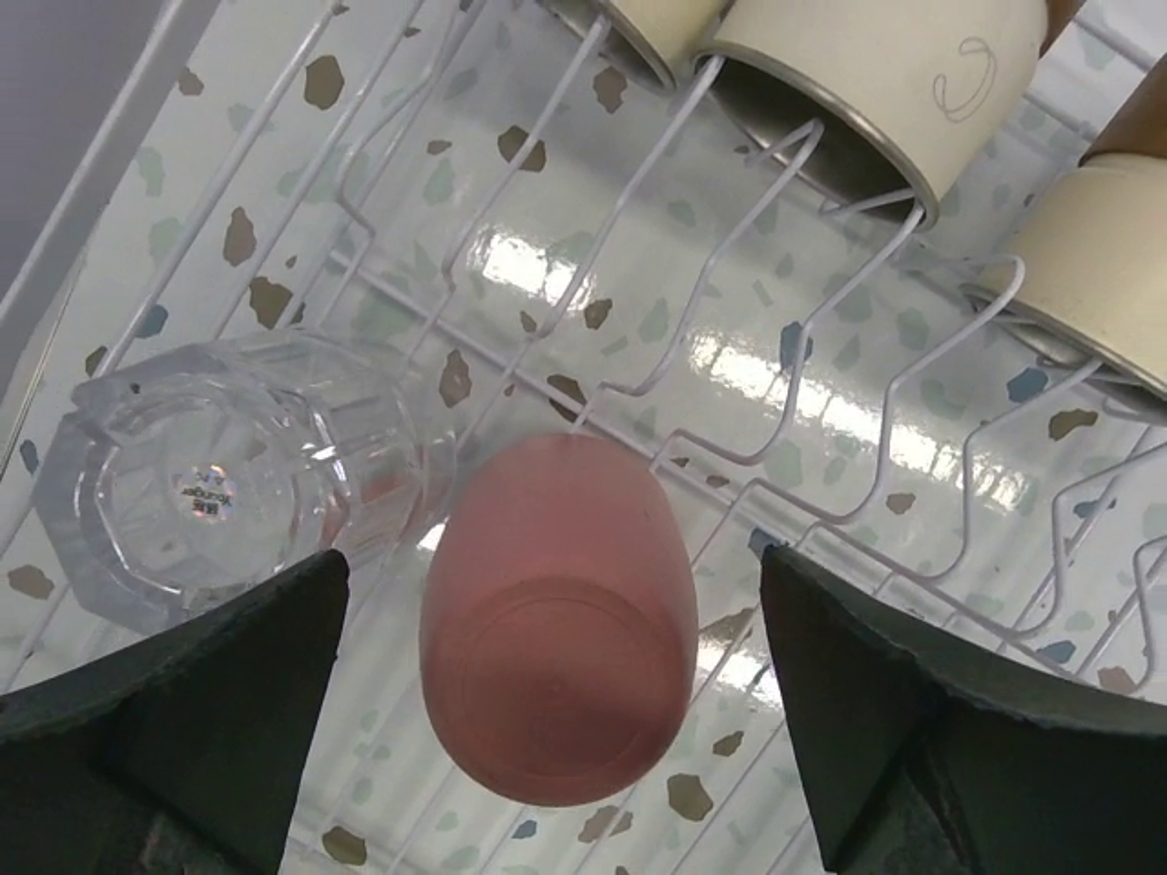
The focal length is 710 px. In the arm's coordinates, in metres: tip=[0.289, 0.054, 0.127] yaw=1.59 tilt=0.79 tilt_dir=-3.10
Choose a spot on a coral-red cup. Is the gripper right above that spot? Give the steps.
Coral-red cup: at (560, 602)
Spot straight below the gripper: (555, 560)
Gap right in the picture ~ 0.002 m
Gap up in the picture ~ -0.005 m
Picture right, in the arm's axes = (cos(yaw), sin(yaw)) = (cos(1.59), sin(1.59)) = (-0.019, 1.000)
Picture up, in the arm's axes = (-sin(yaw), cos(yaw)) = (-1.000, -0.019)
Move = gap right * picture right + gap up * picture up = 0.002 * (-0.019, 1.000) + (-0.005) * (-1.000, -0.019) = (0.005, 0.002) m
New position = tip + move = (0.289, 0.054) + (0.005, 0.002) = (0.294, 0.056) m
Distance to move = sqrt(0.005**2 + 0.002**2) = 0.005 m
Lined up (within 0.02 m)? 0.005 < 0.02, so yes
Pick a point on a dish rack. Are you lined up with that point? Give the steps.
Dish rack: at (467, 199)
Spot straight below the gripper: (555, 560)
Gap right in the picture ~ -0.039 m
Gap up in the picture ~ 0.107 m
Picture right, in the arm's axes = (cos(yaw), sin(yaw)) = (cos(1.59), sin(1.59)) = (-0.019, 1.000)
Picture up, in the arm's axes = (-sin(yaw), cos(yaw)) = (-1.000, -0.019)
Move = gap right * picture right + gap up * picture up = -0.039 * (-0.019, 1.000) + 0.107 * (-1.000, -0.019) = (-0.106, -0.041) m
New position = tip + move = (0.289, 0.054) + (-0.106, -0.041) = (0.183, 0.013) m
Distance to move = sqrt((-0.106)**2 + (-0.041)**2) = 0.114 m
Lined up (within 0.02 m)? 0.114 >= 0.02, so no
